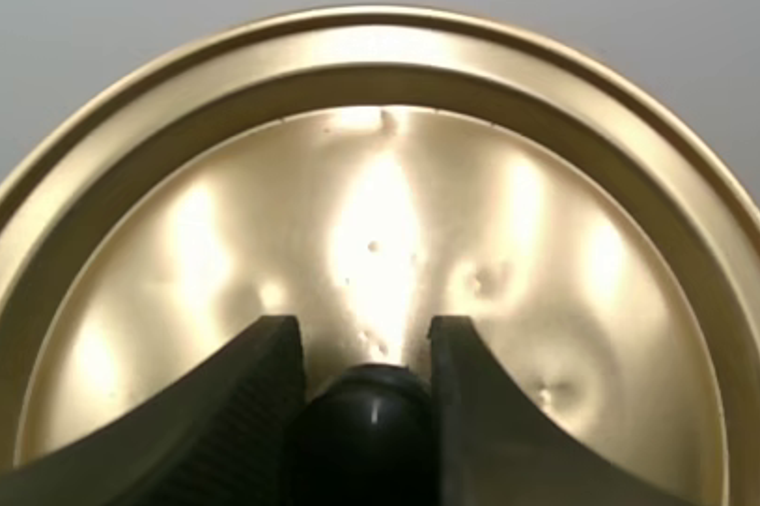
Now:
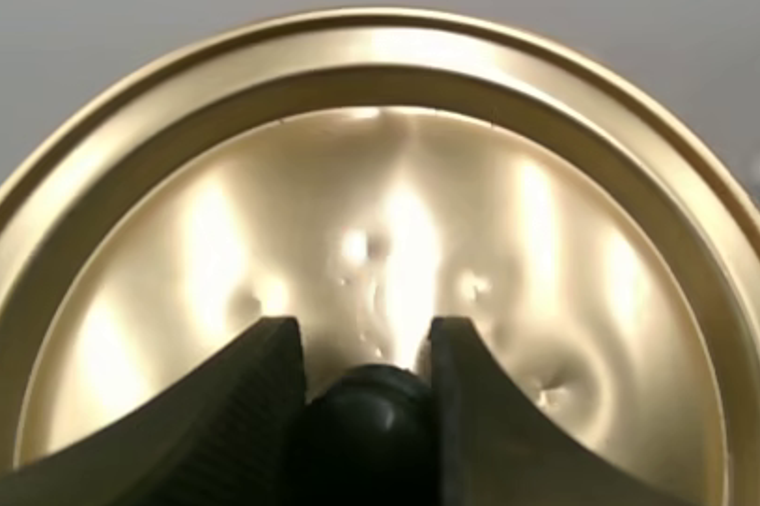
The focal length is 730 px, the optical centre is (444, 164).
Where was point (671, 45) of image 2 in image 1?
out of view
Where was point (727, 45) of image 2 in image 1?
out of view
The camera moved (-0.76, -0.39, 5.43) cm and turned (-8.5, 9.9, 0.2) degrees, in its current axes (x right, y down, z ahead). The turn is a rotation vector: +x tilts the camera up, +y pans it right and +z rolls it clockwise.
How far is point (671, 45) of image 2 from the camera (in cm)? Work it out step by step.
Same point in image 1: out of view, so can't triangulate
Estimated depth ≈ 45.7 cm
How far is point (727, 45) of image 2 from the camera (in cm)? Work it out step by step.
Same point in image 1: out of view, so can't triangulate
Estimated depth ≈ 46.3 cm
